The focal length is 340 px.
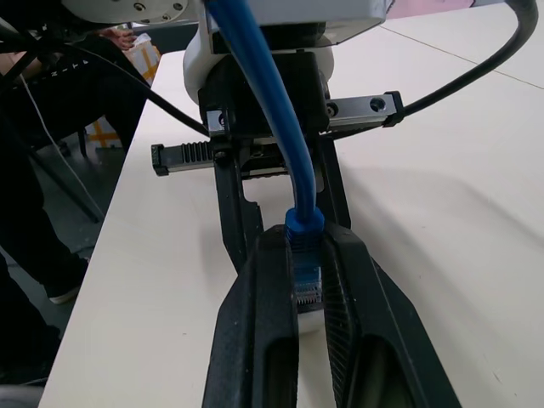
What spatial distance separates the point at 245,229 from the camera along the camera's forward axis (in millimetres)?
121

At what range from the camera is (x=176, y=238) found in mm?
191

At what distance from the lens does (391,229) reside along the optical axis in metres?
0.18

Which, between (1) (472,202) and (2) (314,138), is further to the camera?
(1) (472,202)

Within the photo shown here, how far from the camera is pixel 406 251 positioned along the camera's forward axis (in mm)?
163

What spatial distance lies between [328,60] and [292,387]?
11.3cm

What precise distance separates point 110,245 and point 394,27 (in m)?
0.53

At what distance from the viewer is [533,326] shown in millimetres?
126

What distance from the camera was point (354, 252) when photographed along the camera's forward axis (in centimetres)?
7.5

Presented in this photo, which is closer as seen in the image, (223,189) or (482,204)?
(223,189)

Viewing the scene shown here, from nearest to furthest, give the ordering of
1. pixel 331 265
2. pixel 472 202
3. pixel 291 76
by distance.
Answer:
1. pixel 331 265
2. pixel 291 76
3. pixel 472 202

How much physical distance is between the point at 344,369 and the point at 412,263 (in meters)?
0.11

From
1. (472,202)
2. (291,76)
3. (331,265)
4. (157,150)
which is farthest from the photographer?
(472,202)

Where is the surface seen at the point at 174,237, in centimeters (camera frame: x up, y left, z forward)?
(-1.9, 5.2, 19.2)

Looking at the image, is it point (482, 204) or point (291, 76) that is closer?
point (291, 76)

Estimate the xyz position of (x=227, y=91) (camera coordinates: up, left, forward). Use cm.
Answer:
(3.9, 1.3, 11.5)

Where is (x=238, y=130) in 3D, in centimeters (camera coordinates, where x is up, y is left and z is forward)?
(2.5, 0.9, 11.4)

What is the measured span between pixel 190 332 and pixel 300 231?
0.08 meters

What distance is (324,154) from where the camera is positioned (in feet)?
0.43

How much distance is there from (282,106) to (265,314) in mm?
39

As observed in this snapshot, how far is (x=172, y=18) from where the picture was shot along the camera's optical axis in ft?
0.57

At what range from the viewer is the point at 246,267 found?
7.4cm

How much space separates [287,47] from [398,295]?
79mm
